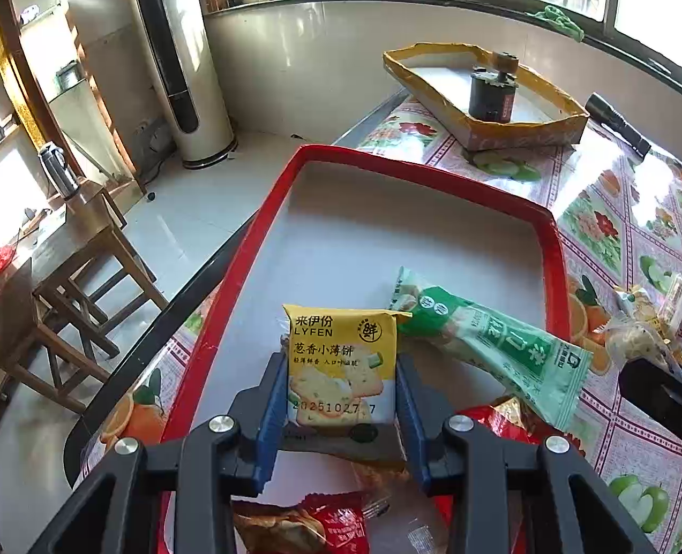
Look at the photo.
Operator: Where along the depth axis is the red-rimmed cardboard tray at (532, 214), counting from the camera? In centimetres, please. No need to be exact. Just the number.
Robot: 20
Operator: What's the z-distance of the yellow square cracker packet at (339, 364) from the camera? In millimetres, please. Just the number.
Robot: 107
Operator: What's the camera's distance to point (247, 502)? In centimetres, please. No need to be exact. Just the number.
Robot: 10
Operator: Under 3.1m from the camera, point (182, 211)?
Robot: yes
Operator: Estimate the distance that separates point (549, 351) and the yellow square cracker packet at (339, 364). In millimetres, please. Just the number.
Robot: 120
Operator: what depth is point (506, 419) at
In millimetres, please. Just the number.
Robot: 127
